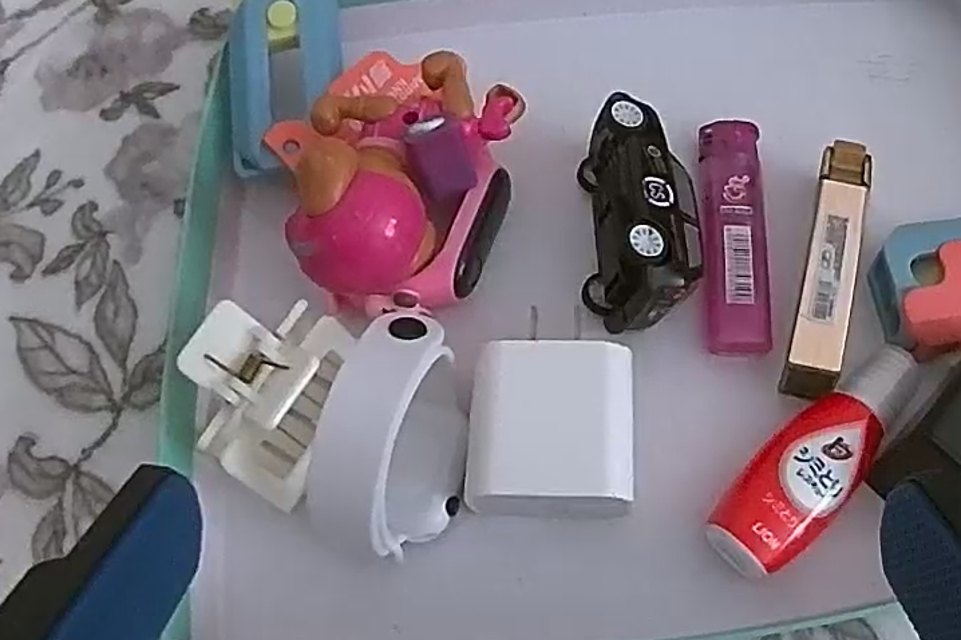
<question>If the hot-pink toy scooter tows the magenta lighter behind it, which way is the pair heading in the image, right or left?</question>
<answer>Left.</answer>
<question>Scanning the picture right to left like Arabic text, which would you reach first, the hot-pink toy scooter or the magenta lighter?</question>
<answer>The magenta lighter.</answer>
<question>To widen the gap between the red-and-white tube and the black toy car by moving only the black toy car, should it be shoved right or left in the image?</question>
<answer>Left.</answer>
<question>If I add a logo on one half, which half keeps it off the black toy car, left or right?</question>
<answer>Left.</answer>
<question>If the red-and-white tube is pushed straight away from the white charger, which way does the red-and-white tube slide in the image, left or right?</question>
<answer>Right.</answer>
